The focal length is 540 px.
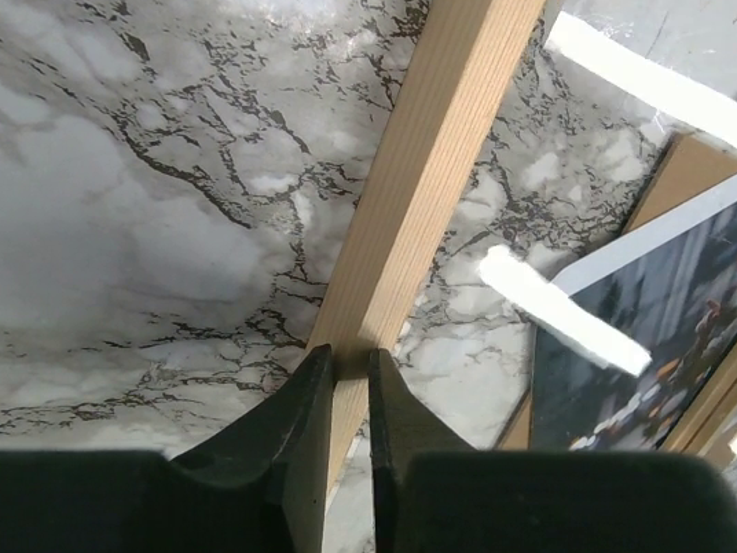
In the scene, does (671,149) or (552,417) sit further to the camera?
(552,417)

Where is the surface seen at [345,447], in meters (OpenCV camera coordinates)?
(-0.007, 0.054, 0.168)

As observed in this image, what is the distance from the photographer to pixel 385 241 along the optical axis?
0.137 m

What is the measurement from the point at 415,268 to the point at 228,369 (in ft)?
0.197

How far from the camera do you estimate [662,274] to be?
243 mm

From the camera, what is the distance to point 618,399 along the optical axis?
11.57 inches

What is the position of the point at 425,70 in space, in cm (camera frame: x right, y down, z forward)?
(1.4, -4.9, 12.8)

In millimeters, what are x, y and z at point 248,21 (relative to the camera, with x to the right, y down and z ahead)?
(-24, -52, 110)

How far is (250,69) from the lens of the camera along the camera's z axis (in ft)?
0.377

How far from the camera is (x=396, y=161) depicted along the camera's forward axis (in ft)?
0.443

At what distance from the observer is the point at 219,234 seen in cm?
13.0

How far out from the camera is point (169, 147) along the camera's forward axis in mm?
115

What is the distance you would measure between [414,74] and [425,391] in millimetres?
119

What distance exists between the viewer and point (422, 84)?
0.129 meters

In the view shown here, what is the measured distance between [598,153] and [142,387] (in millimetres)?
163

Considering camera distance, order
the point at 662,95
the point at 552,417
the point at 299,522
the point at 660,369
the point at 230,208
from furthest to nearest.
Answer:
the point at 660,369 → the point at 552,417 → the point at 662,95 → the point at 230,208 → the point at 299,522

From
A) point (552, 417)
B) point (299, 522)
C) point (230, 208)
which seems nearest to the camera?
point (299, 522)

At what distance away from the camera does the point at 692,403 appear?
1.194ft

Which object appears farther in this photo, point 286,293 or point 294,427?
point 286,293

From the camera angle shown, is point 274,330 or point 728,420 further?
point 728,420

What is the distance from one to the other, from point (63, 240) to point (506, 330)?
0.516 feet

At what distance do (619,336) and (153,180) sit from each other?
222mm
